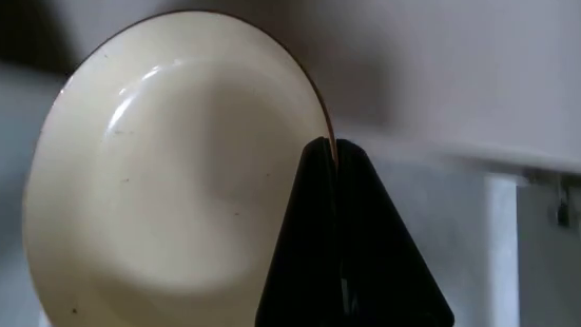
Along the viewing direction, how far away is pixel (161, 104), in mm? It's 190 mm away.
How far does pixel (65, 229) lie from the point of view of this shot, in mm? Roughly 185 mm.
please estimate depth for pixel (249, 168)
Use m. Depth: 0.180 m.
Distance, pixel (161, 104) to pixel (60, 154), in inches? About 2.3 in apart.
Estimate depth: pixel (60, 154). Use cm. Its depth is about 18.7 cm.
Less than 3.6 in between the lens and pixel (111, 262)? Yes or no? no
